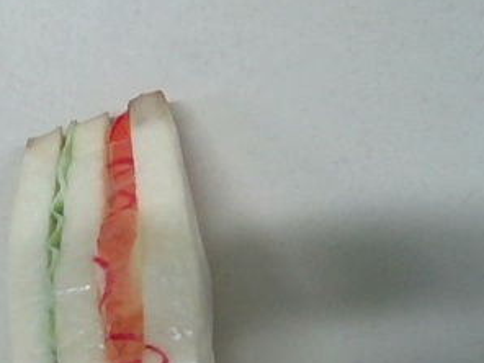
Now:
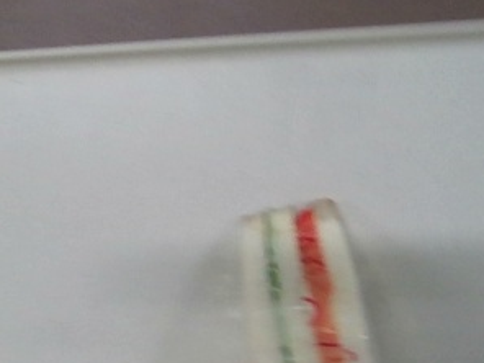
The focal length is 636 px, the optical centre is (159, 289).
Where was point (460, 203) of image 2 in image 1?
[363, 82]
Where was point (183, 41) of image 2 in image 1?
out of view
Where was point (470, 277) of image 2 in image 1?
[396, 201]
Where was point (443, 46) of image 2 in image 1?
out of view
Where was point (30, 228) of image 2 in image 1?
out of view
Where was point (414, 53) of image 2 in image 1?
out of view
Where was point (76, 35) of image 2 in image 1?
out of view
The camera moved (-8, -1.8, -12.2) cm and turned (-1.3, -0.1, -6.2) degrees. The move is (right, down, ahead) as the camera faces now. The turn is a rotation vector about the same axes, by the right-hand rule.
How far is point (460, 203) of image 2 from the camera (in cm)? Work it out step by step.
Match in image 1: (363, 82)
Lens distortion: small
With the camera's turn undone = (363, 82) rotated by (1.3, 0.1, 6.2) degrees = (388, 89)
Parallax in y = 89 − 203 = -114 px
Pixels from centre = 89 − 289 = -200 px
Depth = (focal length × move down − pixels from centre × move ahead) / parallax = (636 × (-1.8) − (-200) × (-12.2)) / (-114) = (-1144.8 − 2440) / (-114) = -3584.8 / (-114) = 31.4 cm
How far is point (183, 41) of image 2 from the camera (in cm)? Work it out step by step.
Match in image 1: out of view, so can't triangulate
Depth by eye ≈ 30.9 cm
